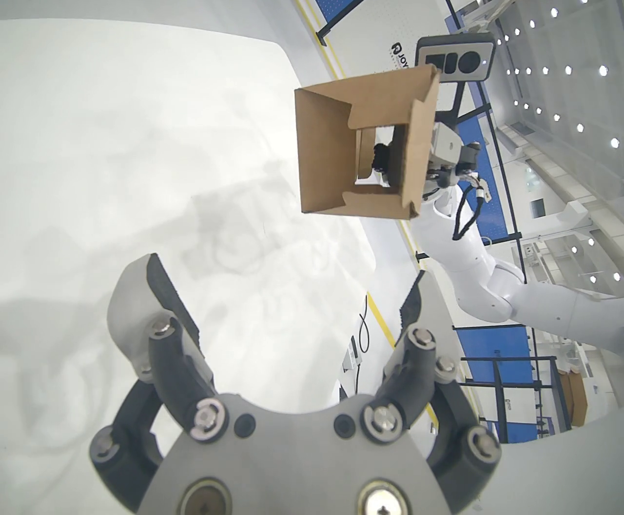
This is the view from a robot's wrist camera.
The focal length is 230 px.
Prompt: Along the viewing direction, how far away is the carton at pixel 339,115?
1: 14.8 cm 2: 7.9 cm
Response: 1: 14.8 cm

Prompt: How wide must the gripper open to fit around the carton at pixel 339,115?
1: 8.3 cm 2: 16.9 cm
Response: 1: 8.3 cm

